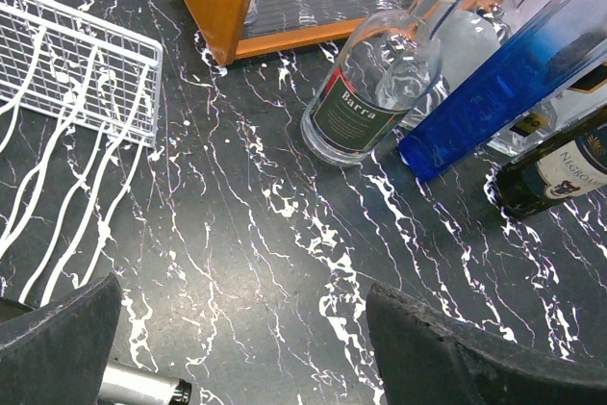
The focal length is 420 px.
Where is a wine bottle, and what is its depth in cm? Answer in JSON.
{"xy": [385, 71], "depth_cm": 36.7}
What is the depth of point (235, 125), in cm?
47.5
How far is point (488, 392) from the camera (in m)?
0.073
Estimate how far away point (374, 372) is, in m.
0.415
